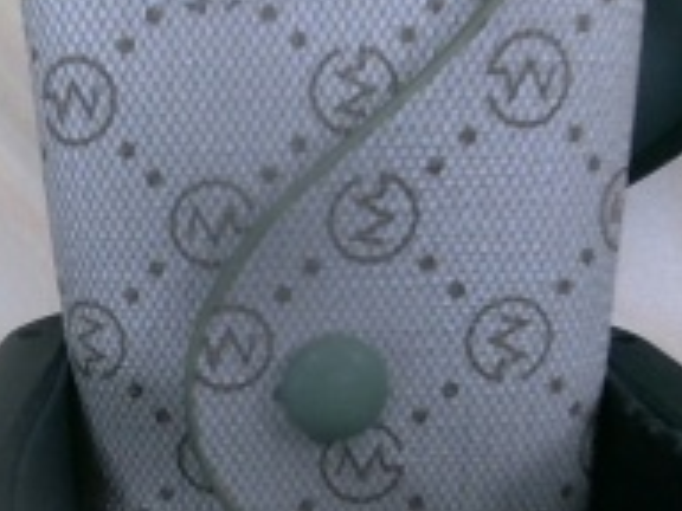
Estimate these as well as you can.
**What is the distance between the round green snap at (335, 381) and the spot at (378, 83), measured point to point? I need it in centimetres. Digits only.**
2.7

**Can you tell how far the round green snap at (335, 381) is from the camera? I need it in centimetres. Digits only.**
7.2

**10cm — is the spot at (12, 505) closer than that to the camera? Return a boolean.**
true

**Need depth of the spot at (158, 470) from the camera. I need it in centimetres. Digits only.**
7.6

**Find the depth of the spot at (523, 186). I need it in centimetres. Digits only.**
7.3

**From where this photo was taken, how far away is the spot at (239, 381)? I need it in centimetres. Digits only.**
7.3

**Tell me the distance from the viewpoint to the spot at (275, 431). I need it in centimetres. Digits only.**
7.4

